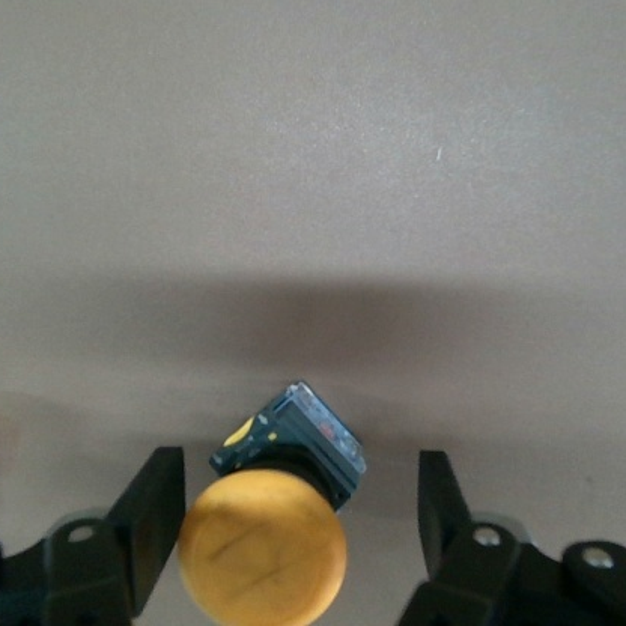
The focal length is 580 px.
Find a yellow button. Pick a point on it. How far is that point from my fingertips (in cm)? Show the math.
Where the fingertips would meet: at (305, 479), depth ≈ 16.4 cm
Yellow button: at (261, 536), depth ≈ 12.8 cm
Ahead = object depth − fingertip depth = 12.8 − 16.4 = -3.6 cm
Right of the fingertips ≈ -0.7 cm
Down from the fingertips ≈ 0.0 cm
Distance = √(ahead² + right² + down²) = √((-3.6)² + (-0.7)² + 0.0²) = 3.7 cm
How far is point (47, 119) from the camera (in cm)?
20.2
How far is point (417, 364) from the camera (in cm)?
20.2
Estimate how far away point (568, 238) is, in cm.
19.7
